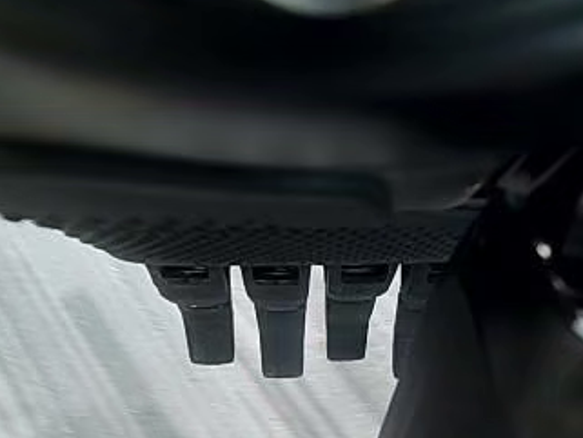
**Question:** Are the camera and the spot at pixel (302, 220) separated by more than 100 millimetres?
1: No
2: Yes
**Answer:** 1

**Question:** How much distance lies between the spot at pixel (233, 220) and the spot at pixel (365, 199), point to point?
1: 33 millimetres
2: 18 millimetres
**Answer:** 2

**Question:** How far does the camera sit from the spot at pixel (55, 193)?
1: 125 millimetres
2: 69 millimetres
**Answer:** 2

